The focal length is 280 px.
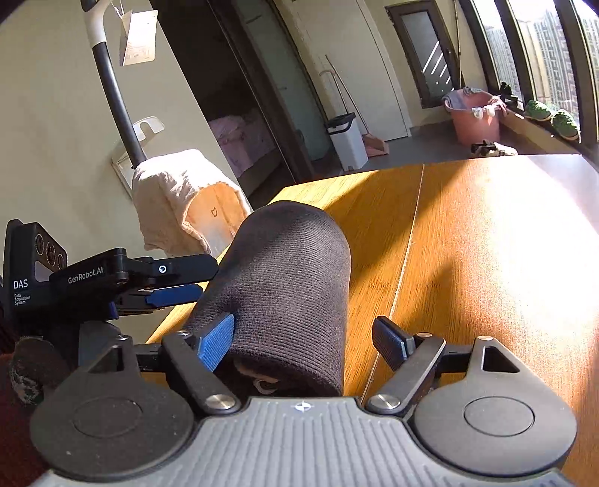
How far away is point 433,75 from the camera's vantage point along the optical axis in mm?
1881

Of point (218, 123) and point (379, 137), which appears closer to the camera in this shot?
point (218, 123)

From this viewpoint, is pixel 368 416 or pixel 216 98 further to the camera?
pixel 216 98

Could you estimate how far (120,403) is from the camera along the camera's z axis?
0.160 ft

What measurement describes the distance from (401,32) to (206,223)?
8.109 feet

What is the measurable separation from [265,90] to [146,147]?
3.612 ft

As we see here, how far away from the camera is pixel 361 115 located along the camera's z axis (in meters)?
2.107

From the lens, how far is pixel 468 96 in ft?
5.449

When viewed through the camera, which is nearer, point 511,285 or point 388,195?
point 511,285

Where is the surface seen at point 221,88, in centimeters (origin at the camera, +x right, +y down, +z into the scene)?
(-57.4, -121.2, 170.8)

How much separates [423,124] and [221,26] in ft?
6.131

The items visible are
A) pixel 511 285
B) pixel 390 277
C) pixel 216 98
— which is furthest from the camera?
pixel 216 98

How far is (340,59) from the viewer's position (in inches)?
78.12

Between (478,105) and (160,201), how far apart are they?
7.344ft

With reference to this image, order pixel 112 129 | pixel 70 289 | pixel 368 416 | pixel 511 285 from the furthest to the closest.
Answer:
pixel 112 129 > pixel 511 285 > pixel 70 289 > pixel 368 416

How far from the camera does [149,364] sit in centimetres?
7.9

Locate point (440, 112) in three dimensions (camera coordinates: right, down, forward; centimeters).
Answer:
(124.8, -129.9, 206.6)

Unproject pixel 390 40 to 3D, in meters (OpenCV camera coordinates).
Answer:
(0.756, -1.843, 1.792)

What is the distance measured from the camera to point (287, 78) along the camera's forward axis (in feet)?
6.607

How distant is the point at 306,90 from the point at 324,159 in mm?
683

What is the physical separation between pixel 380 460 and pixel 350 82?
260.3 cm

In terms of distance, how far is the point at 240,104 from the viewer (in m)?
1.968

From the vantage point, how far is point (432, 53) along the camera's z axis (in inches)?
69.01
